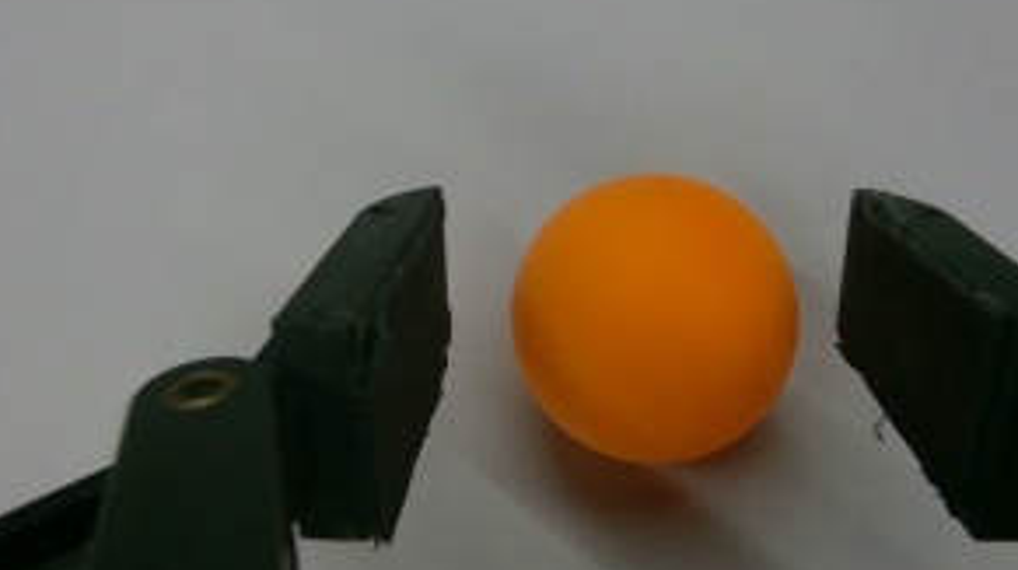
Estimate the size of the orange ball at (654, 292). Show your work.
True size ~ 3.8 cm
Edges: (654, 176), (654, 463)
Apparent size = 463 - 176 = 287 px
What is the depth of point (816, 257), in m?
0.137
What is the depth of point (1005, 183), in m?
0.145
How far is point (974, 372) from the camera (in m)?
0.071
